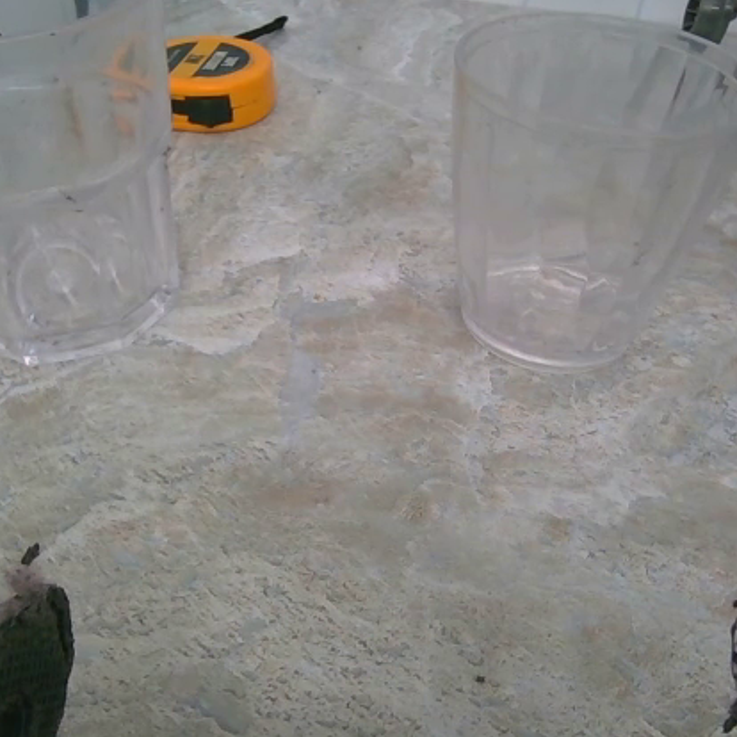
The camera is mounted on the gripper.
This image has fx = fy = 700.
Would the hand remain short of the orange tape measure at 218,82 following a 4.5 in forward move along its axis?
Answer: yes
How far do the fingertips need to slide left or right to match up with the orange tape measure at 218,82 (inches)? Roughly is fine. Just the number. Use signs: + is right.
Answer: -3
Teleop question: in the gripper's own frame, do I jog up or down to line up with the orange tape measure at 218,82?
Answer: up
